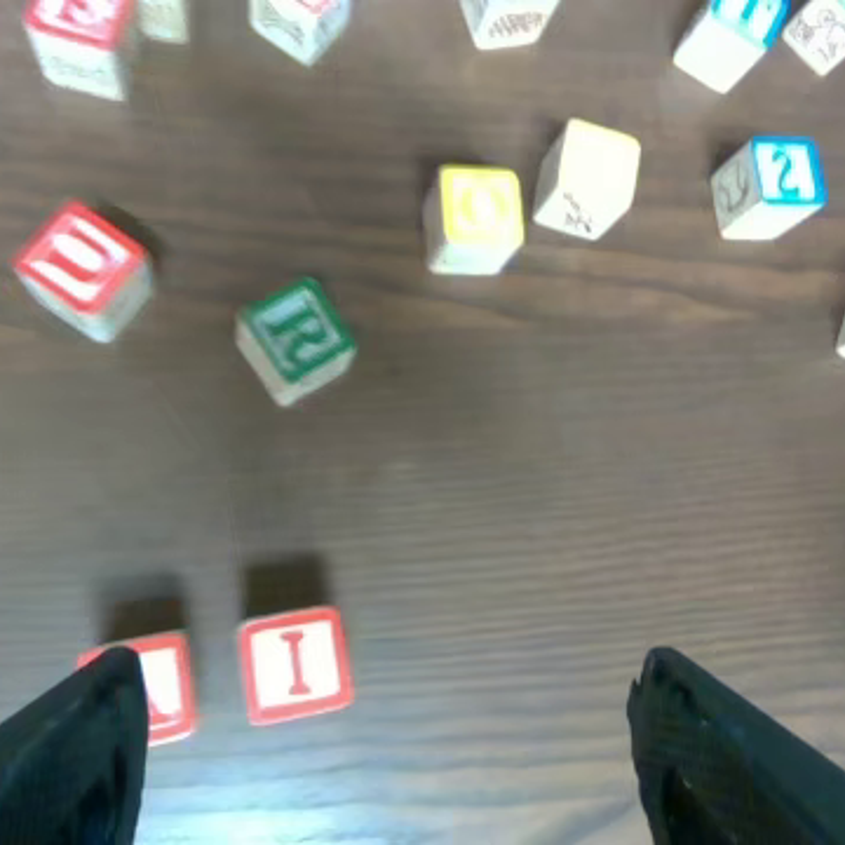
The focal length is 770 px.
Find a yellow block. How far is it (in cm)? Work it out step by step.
Pixel: (477, 217)
Opposite edges: (474, 165), (474, 275)
Size in the image = 275 - 165 = 110 px
True size ≈ 4.1 cm
Depth = focal length * true size / size in the image = 770 * 4.1 / 110 = 28.7 cm
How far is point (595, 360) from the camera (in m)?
0.308
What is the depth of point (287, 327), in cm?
25.7
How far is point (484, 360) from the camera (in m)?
0.300
